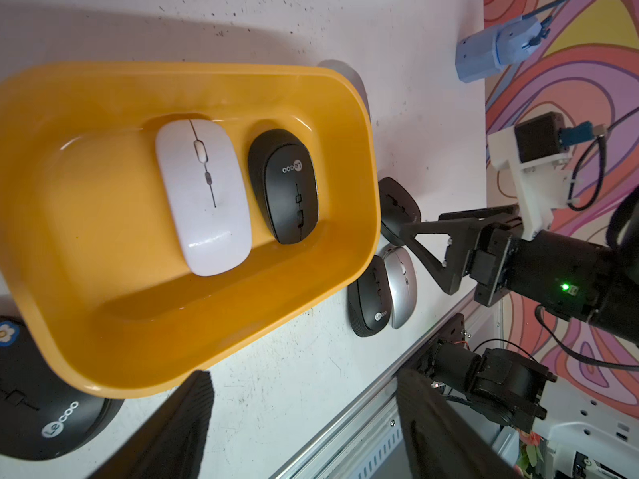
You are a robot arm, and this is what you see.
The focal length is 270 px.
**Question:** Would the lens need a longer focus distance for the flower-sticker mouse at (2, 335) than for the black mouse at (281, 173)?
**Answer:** no

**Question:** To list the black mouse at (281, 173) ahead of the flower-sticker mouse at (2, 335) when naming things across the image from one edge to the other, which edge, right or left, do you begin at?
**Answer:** right

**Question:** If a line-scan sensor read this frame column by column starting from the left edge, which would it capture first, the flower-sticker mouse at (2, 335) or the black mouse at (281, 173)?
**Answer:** the flower-sticker mouse

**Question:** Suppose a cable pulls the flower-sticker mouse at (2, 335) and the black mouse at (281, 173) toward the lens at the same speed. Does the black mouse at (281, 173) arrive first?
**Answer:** no

